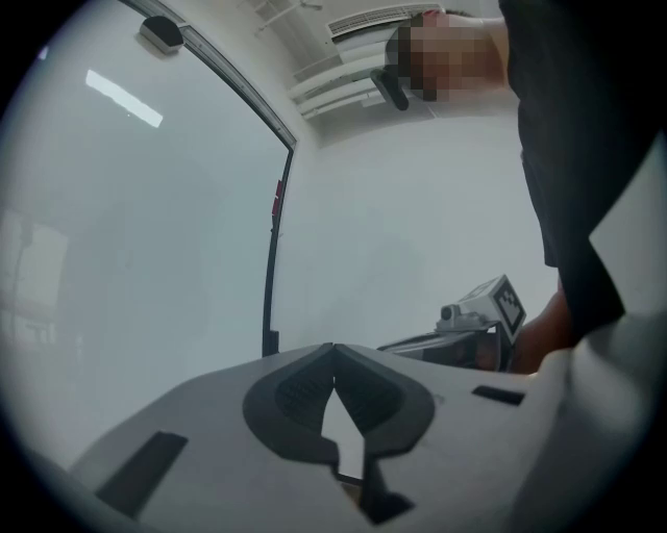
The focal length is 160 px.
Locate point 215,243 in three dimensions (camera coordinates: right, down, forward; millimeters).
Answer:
(-236, -46, 268)

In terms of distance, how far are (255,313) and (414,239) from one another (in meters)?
0.837

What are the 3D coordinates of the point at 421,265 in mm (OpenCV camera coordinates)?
(463, 0, 771)

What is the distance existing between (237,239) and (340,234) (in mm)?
782

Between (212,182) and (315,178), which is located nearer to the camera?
(212,182)

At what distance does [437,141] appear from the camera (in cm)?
88.5

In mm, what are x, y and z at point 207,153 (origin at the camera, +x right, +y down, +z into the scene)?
(-272, -243, 241)

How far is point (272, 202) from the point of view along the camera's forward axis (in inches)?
16.55

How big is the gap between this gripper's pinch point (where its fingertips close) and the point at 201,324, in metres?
0.276

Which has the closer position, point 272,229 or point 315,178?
point 272,229

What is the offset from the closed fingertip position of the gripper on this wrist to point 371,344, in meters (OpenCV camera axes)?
(0.193, 0.367, 0.672)

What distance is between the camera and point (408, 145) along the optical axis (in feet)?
3.236

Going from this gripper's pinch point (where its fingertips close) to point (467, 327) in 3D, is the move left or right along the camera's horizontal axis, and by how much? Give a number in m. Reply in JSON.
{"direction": "right", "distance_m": 0.158}

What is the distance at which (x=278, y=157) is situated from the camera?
450 mm

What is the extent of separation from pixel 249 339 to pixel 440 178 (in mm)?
1252

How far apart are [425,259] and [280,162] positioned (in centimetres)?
80.1

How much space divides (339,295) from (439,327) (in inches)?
29.59

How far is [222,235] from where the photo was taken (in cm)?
28.3

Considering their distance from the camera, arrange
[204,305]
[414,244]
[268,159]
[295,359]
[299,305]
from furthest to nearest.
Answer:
1. [299,305]
2. [414,244]
3. [268,159]
4. [204,305]
5. [295,359]

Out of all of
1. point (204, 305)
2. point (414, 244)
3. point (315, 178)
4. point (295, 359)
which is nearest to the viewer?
point (295, 359)

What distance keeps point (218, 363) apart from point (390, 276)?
2.660ft

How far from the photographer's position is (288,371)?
66mm

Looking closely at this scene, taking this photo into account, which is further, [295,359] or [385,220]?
[385,220]

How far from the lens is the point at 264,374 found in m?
0.060

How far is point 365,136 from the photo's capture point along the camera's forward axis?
3.935ft

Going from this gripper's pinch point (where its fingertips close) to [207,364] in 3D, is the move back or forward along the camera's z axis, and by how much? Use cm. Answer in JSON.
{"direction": "forward", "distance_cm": 10.5}

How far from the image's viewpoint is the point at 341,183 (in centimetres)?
115.6
